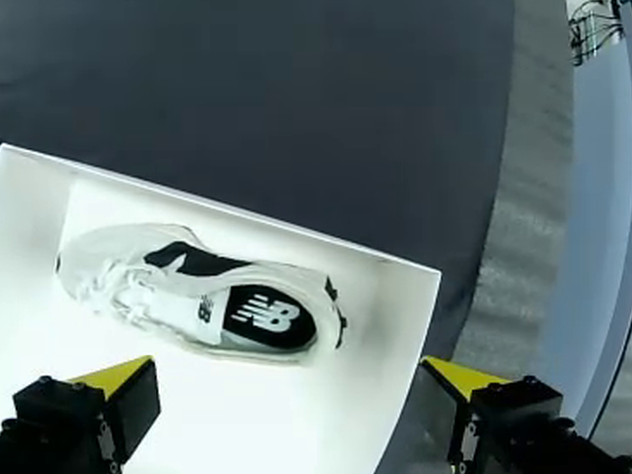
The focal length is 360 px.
**If every pixel's x is replaced by the image width minus x, which side of the white shoebox does the shoe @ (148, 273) land on, left or right?
a: left
b: right**
b: right

**Would the shoe sit on the left once the photo is rotated through 180 degrees?
a: yes
b: no**
b: no

**If the photo is rotated 90 degrees clockwise, which ends up farther right: the shoe or the white shoebox?
a: the white shoebox
b: the shoe**
b: the shoe

